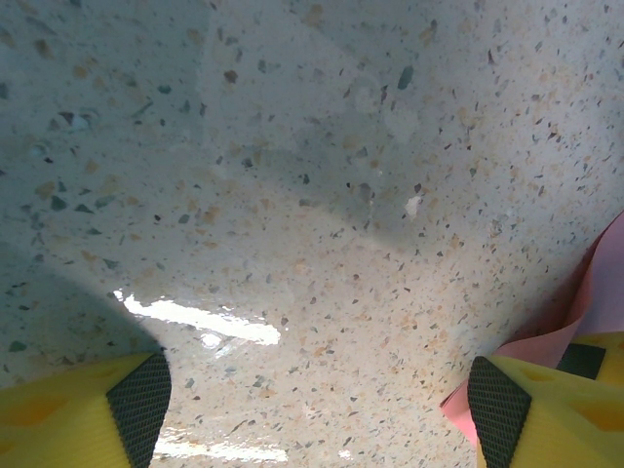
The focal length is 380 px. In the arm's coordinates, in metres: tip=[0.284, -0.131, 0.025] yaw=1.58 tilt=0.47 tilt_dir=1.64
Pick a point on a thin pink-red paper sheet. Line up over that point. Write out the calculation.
Thin pink-red paper sheet: pixel (592, 309)
Going straight down, the gripper lands at: (291, 333)
Error right in the picture ≈ 0.153 m
Error up in the picture ≈ -0.040 m, after correcting for the viewing angle (in raw pixels, the point is above the landing spot)
Picture right, in the arm's axes = (cos(yaw), sin(yaw)) = (cos(1.58), sin(1.58)) = (-0.009, 1.000)
Picture up, in the arm's axes = (-sin(yaw), cos(yaw)) = (-1.000, -0.009)
Move = error right * picture right + error up * picture up = 0.153 * (-0.009, 1.000) + (-0.040) * (-1.000, -0.009) = (0.039, 0.153) m
Target = tip + move = (0.284, -0.131) + (0.039, 0.153) = (0.323, 0.022) m
Distance to move = sqrt(0.039^2 + 0.153^2) = 0.158 m
Lined up to begin with (within 0.02 m)? 0.158 >= 0.02, so no
